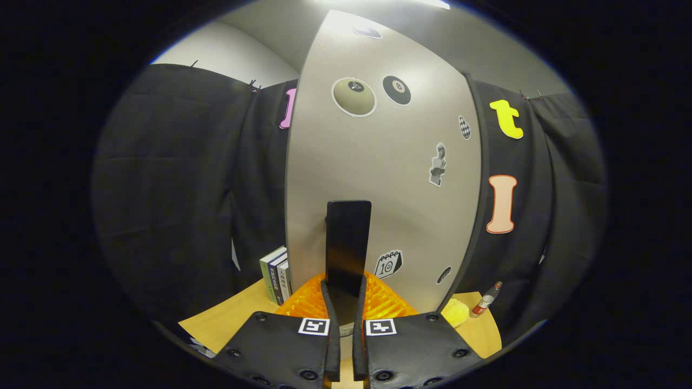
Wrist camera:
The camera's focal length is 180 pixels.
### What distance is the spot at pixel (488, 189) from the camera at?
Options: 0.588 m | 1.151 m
0.588 m

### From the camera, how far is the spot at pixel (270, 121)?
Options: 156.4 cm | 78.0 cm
78.0 cm

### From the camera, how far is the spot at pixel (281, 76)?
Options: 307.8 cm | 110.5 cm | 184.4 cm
110.5 cm

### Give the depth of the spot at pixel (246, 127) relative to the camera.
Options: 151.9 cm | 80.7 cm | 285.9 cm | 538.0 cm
80.7 cm

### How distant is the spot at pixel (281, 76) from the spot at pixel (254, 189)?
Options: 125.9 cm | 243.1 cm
125.9 cm

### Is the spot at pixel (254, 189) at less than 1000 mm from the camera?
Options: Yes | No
Yes

